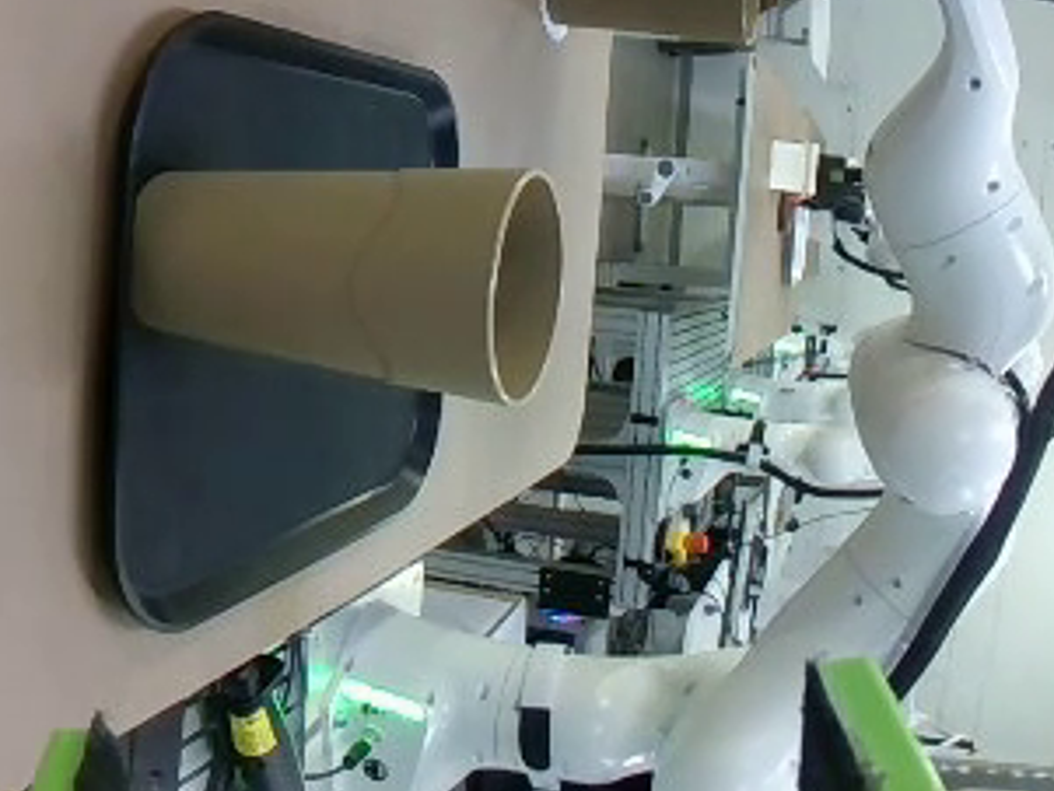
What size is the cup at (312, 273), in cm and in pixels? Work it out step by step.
Physical size: about 16.7 cm
Endpoints: (133, 261), (559, 291)
Size in pixels = sqrt((559 - 133)^2 + (291 - 261)^2) = 427 px
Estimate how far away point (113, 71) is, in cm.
47.2
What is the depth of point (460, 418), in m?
0.873
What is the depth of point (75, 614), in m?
0.473
